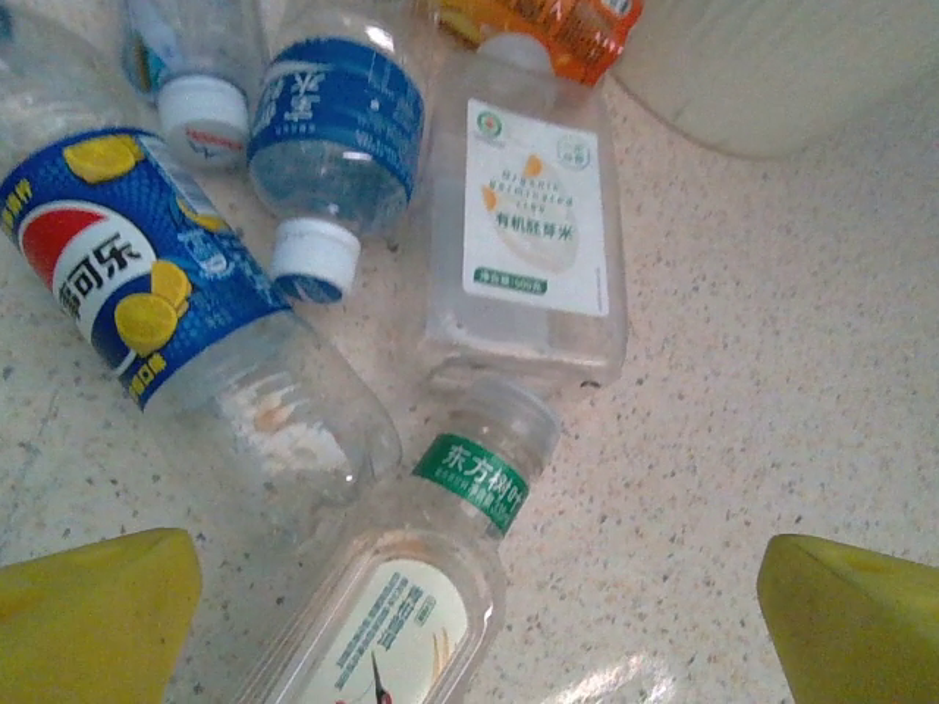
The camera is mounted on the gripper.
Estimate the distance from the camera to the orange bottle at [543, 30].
Approximately 271 millimeters.
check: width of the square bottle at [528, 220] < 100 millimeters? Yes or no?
Yes.
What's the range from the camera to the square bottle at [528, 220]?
Approximately 224 millimeters.
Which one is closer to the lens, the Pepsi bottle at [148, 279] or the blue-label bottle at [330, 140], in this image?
The Pepsi bottle.
